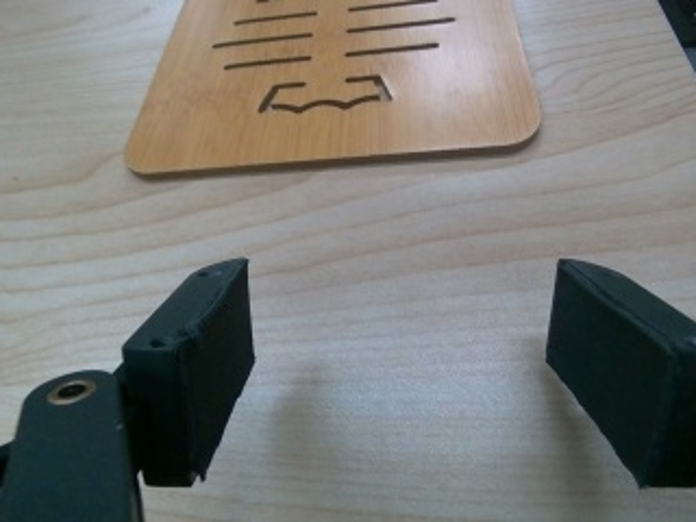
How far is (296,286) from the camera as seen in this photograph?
0.430ft

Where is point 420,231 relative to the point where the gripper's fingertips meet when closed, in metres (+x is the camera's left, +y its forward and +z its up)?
(-0.009, 0.022, 0.015)

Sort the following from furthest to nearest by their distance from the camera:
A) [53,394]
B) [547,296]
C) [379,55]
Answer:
[379,55]
[547,296]
[53,394]

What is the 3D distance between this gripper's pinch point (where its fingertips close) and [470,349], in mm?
23

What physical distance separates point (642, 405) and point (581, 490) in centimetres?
3.9

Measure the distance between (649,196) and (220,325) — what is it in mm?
118

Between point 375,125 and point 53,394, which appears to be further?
point 375,125

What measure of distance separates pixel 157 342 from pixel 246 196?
90mm

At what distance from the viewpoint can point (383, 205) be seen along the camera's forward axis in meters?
0.14

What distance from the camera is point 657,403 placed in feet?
0.20

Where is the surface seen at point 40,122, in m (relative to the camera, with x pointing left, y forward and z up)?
(0.122, 0.191, 0.055)

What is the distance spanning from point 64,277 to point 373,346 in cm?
9.8

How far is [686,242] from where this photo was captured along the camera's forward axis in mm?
119

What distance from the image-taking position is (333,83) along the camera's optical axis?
16.9 cm

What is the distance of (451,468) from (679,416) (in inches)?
2.00

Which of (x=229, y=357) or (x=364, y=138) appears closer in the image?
(x=229, y=357)

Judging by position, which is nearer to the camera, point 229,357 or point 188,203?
point 229,357

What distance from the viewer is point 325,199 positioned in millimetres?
146

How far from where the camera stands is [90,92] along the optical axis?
0.20 meters

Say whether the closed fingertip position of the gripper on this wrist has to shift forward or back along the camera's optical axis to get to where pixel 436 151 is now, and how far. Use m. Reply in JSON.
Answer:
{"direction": "forward", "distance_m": 0.033}

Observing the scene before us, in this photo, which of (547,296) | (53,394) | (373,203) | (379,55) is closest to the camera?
(53,394)

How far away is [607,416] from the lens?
0.07 meters

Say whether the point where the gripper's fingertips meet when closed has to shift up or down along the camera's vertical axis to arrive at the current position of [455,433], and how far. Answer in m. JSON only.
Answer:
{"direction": "down", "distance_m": 0.032}

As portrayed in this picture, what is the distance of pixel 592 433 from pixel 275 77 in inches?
6.03

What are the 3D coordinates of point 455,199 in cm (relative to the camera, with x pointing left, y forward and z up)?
(-3.2, 13.8, 1.8)

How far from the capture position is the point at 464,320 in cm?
11.8

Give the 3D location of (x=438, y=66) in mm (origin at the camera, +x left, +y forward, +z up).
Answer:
(-32, 165, 68)
